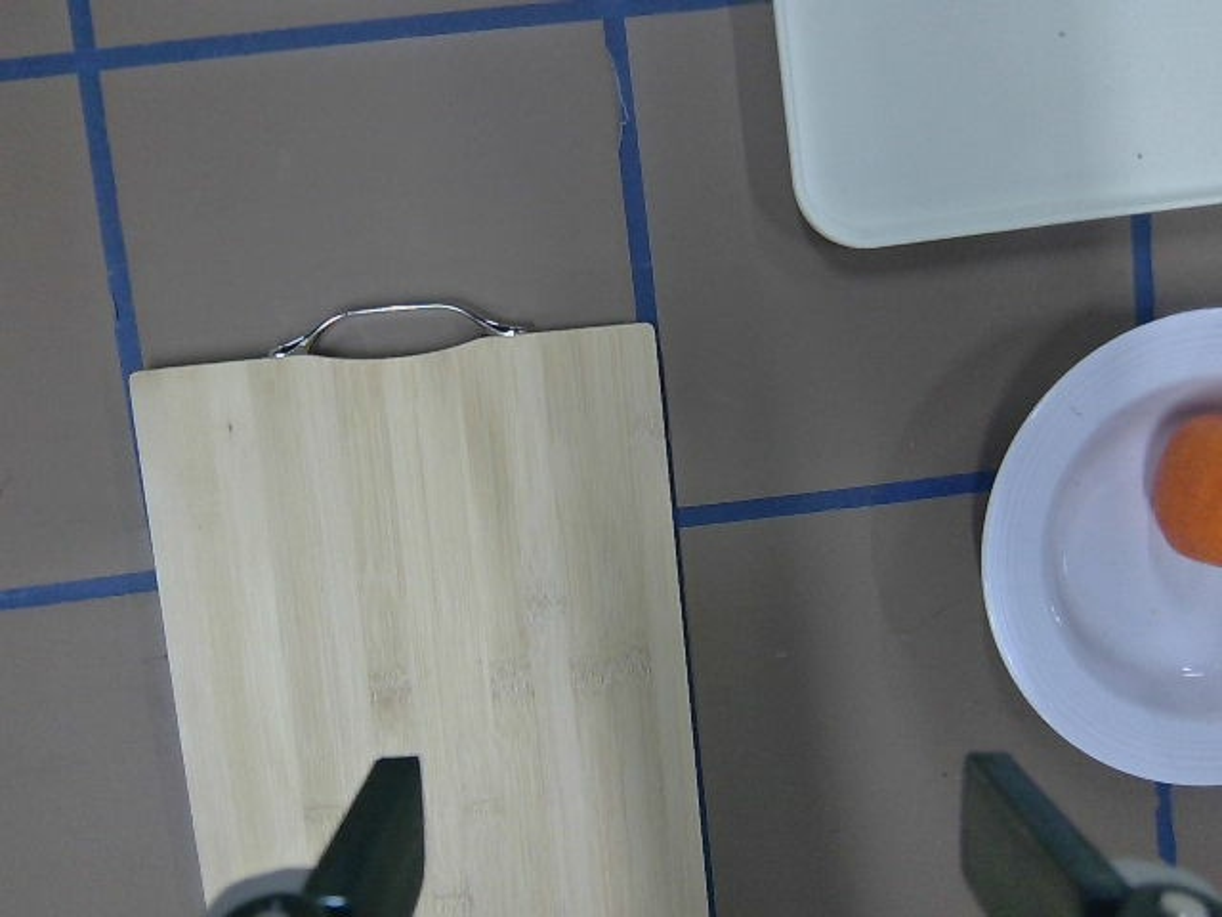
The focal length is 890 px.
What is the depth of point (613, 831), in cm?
43.7
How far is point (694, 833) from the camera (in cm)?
43.9
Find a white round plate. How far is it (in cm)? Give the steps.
Location: (1104, 619)
Endpoints: (1101, 348), (1101, 759)
Apparent size = 759 - 348 = 411 px
Real size ≈ 19.2 cm
Depth = focal length · real size / apparent size = 890 · 19.2 / 411 = 41.6 cm
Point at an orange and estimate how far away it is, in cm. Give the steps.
Location: (1190, 467)
Endpoints: (1187, 421), (1187, 556)
Apparent size = 556 - 421 = 135 px
Real size ≈ 6.4 cm
Depth = focal length · real size / apparent size = 890 · 6.4 / 135 = 42.2 cm
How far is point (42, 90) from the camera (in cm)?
40.6
